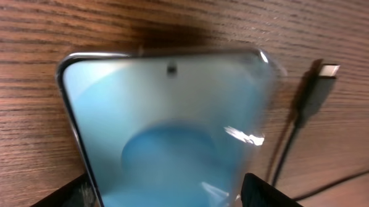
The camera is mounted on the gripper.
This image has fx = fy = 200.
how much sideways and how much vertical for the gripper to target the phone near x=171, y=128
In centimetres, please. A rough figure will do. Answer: Right: 0 cm, up: 3 cm
